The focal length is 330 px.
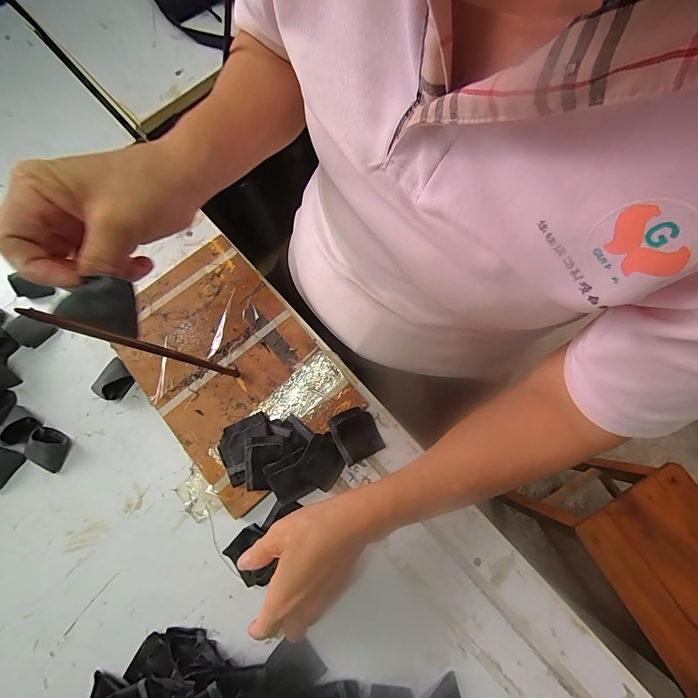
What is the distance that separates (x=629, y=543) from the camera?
590 mm

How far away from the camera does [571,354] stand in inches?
8.98

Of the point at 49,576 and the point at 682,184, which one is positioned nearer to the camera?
the point at 682,184

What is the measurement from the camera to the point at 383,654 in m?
0.313

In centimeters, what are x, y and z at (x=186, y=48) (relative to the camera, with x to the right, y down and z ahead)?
(-24.2, -44.8, 49.0)

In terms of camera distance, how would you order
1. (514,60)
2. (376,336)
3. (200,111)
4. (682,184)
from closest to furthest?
(682,184) < (514,60) < (200,111) < (376,336)

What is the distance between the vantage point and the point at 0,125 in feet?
1.503

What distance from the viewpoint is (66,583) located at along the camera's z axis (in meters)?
0.333

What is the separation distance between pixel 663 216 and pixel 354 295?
0.778 feet

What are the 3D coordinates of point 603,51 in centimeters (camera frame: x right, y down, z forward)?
(8.0, -9.3, 10.3)

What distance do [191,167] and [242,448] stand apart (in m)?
0.253

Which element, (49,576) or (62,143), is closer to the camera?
(49,576)

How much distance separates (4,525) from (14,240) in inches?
13.93

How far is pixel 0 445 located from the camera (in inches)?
14.25

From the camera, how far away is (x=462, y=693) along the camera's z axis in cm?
30.2

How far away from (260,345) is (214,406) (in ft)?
0.271

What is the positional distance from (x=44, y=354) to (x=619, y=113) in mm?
547

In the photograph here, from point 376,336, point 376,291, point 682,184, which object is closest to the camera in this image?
point 682,184

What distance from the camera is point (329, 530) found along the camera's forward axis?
0.253 m

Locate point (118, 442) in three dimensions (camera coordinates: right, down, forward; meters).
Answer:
(-0.256, 0.104, 0.366)

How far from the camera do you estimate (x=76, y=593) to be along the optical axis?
1.085ft

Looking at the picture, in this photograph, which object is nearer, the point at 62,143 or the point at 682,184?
the point at 682,184

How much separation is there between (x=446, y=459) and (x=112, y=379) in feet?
1.166
